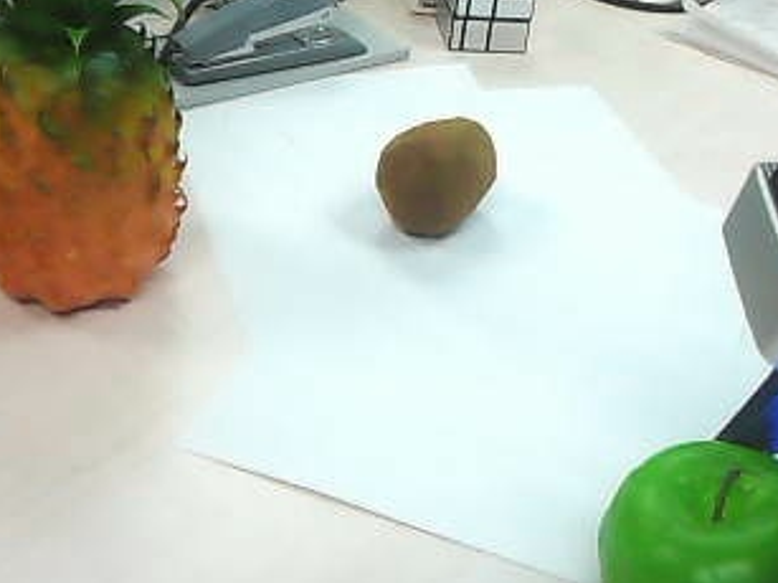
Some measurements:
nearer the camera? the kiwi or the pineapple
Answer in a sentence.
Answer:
The pineapple is the nearer one.
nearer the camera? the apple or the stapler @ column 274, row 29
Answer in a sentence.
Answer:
The apple is the nearer one.
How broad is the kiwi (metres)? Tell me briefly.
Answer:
0.063 m wide.
